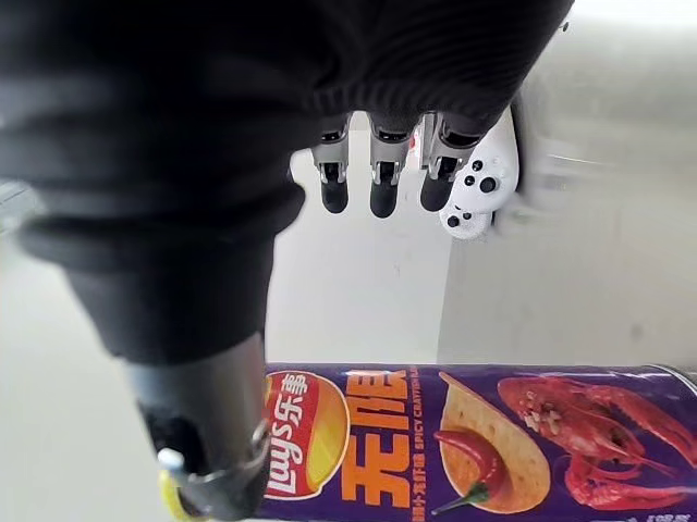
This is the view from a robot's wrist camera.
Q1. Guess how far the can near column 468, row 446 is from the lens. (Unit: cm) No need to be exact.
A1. 13 cm

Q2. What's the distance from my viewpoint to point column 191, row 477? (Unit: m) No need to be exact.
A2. 0.08 m

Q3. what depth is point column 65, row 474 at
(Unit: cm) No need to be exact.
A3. 64 cm

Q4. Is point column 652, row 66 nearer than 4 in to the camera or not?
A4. no

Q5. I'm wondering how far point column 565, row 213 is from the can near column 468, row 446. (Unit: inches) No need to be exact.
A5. 9 in

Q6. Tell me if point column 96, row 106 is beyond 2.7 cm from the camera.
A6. yes

